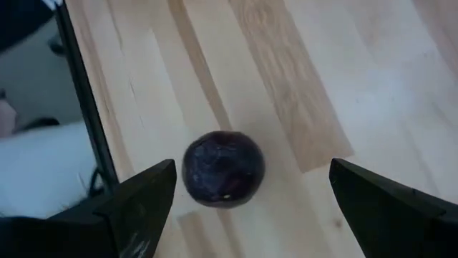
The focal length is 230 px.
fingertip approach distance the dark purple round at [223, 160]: 2.1 in
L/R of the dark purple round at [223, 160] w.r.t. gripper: left
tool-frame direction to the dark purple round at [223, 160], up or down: down
